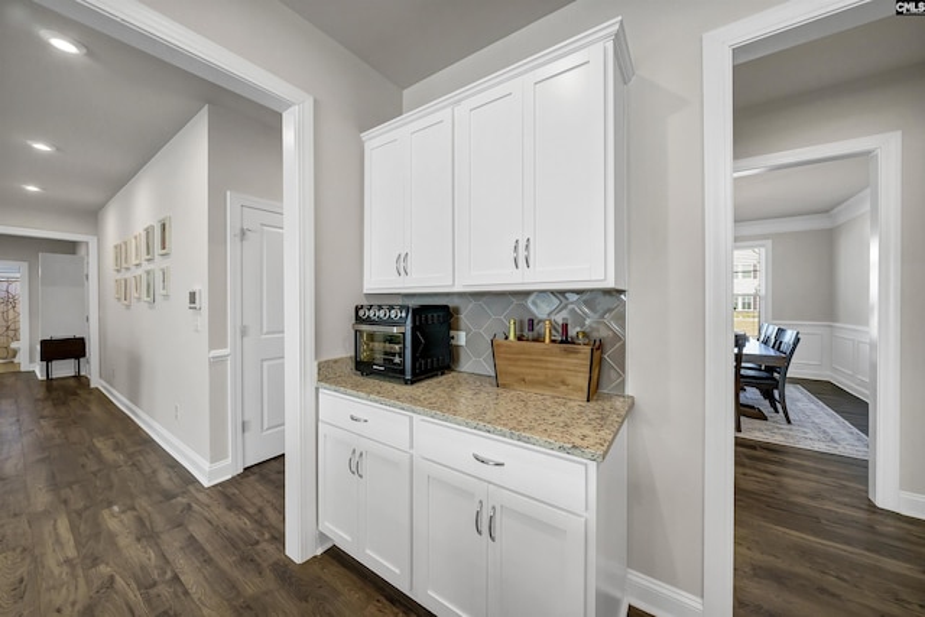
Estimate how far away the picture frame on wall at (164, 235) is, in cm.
318.2
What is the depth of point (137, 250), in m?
3.871
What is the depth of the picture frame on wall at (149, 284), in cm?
355.2
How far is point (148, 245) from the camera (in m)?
3.535
